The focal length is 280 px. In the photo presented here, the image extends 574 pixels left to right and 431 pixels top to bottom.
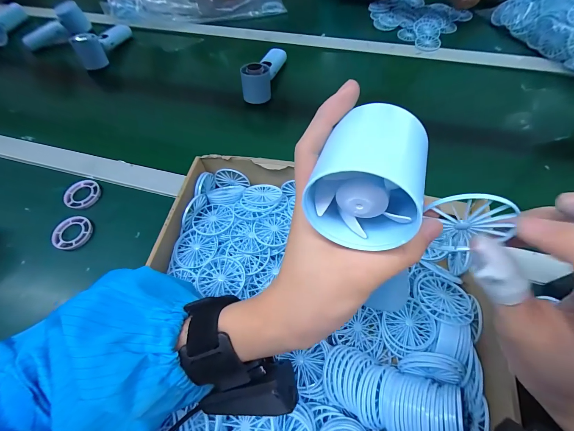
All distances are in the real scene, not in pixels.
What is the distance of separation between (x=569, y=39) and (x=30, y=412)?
0.86 metres

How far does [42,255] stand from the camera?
16.50 inches

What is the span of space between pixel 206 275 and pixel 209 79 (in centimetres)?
81.5

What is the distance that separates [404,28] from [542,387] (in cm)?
71.3

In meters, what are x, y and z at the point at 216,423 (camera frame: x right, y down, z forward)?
(-0.059, 0.173, 0.230)

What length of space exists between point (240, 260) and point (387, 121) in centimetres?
23.1

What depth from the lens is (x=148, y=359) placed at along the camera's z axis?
165mm

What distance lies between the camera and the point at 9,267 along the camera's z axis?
0.39 meters

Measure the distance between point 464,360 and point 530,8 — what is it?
0.71 meters

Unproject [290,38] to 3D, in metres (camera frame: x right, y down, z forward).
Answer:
(0.009, -0.401, 0.625)

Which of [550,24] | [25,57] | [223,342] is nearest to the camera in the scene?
[223,342]

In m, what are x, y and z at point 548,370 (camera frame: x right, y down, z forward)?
(0.129, 0.076, 0.136)

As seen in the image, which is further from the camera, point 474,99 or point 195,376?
point 474,99

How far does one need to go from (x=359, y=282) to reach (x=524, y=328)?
0.09 m

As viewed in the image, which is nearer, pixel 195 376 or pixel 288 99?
pixel 195 376

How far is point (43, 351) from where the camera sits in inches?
6.92

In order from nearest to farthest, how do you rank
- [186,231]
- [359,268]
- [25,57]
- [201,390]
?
[359,268]
[201,390]
[186,231]
[25,57]

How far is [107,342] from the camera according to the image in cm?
15.8

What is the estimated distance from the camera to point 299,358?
10.24 inches

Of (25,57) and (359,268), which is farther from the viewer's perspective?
(25,57)

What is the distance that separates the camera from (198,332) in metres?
0.18

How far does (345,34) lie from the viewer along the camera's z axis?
78.6 cm

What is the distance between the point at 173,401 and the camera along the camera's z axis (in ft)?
0.57
